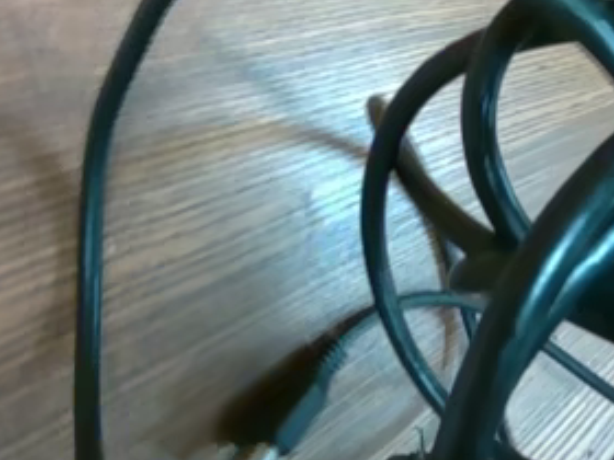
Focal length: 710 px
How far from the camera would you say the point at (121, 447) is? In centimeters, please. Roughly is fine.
19cm
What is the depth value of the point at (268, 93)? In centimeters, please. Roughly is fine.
23cm
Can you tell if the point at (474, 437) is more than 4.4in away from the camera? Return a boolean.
false
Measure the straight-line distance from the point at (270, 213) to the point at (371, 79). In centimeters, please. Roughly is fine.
7cm
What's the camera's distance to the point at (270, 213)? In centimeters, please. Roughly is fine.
22cm
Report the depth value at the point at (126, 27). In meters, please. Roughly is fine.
0.20m
